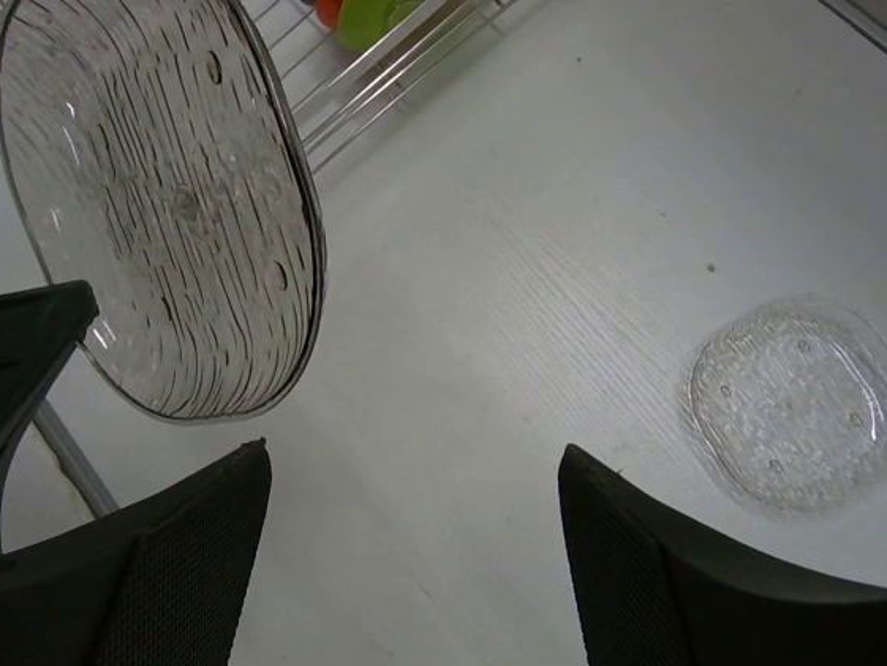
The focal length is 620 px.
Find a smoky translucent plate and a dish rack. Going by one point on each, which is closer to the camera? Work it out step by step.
Smoky translucent plate: pixel (805, 407), depth ≈ 44.2 cm
Dish rack: pixel (340, 90), depth ≈ 53.8 cm
Compare the depths: 44.2 < 53.8
Closer to the camera: smoky translucent plate
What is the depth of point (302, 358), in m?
0.185
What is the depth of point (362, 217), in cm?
51.5
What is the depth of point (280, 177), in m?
0.175
